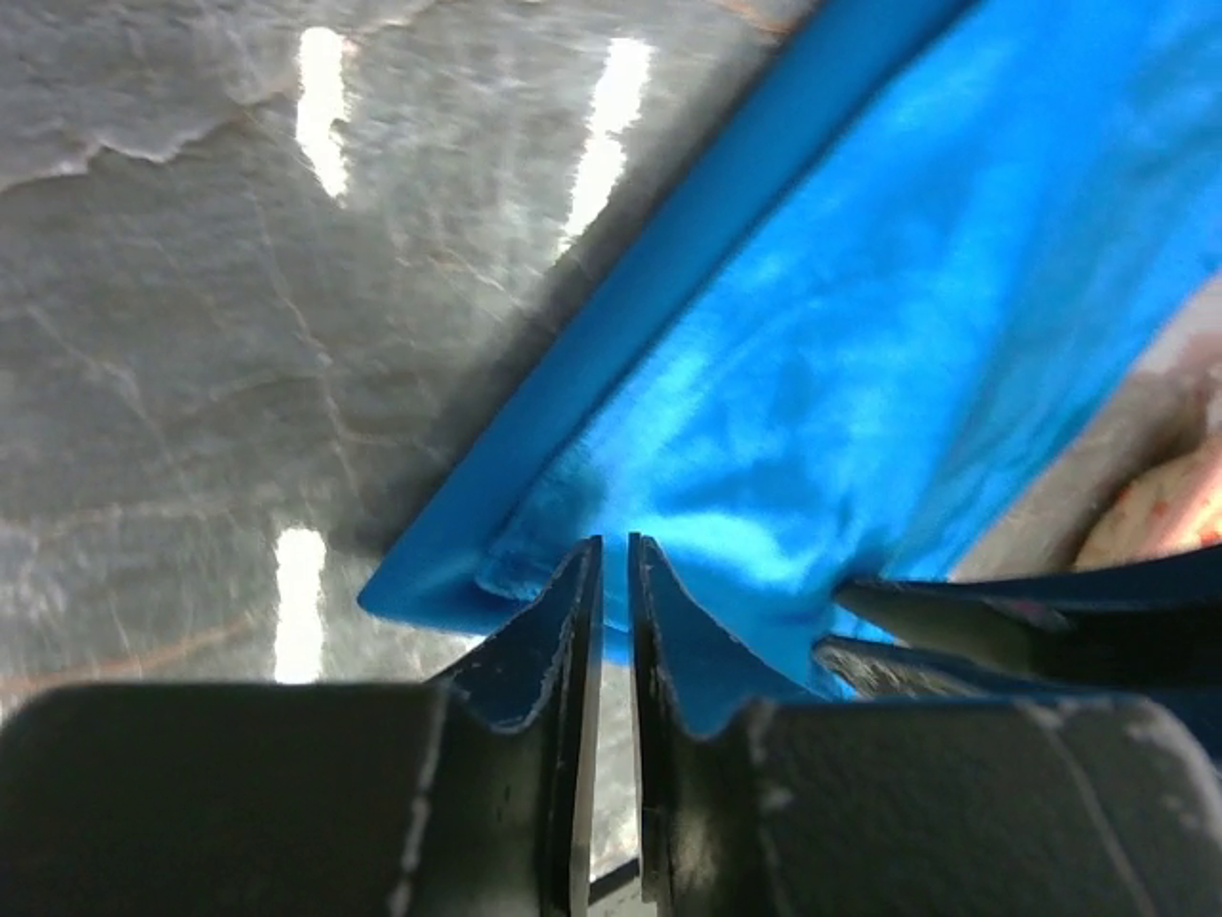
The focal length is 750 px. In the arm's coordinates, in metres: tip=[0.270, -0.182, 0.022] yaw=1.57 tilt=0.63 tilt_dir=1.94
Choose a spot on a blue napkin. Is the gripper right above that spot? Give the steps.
Blue napkin: pixel (965, 272)
Spot straight below the gripper: (583, 523)
Offset right in the image ≈ 0.108 m
Offset up in the image ≈ 0.031 m
Image right, in the arm's axes = (cos(yaw), sin(yaw)) = (cos(1.57), sin(1.57)) = (0.001, 1.000)
Image up, in the arm's axes = (-sin(yaw), cos(yaw)) = (-1.000, 0.001)
Move = offset right * image right + offset up * image up = 0.108 * (0.001, 1.000) + 0.031 * (-1.000, 0.001) = (-0.031, 0.108) m
Target = tip + move = (0.270, -0.182) + (-0.031, 0.108) = (0.239, -0.074) m
Length of the move = sqrt((-0.031)^2 + 0.108^2) = 0.112 m
Lined up (within 0.02 m)? 0.112 >= 0.02, so no
